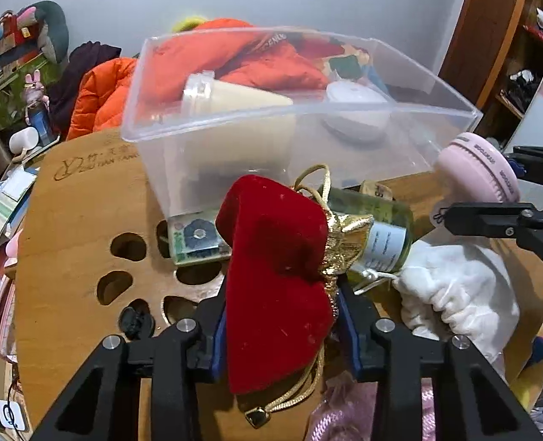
Depth ordering question: pixel <208, 378> in front of pixel <326, 398> relative to the camera?
Yes.
Which one's nearer, pixel <312, 253> or pixel <365, 355>?
Pixel <365, 355>.
Tell me how far into the scene pixel <451, 299> sits, measured from the camera. (Unit: metres)
0.102 meters.
Taking depth into account, what's the distance between pixel <365, 355> and pixel <461, 260>? (Unit: metres)
0.089 meters.
distance from camera to pixel <461, 260>? (Unit: metres)
0.112 meters.
Work out how far pixel <382, 228> is from the camera's viewpoint. (Unit: metres)
0.118 meters.
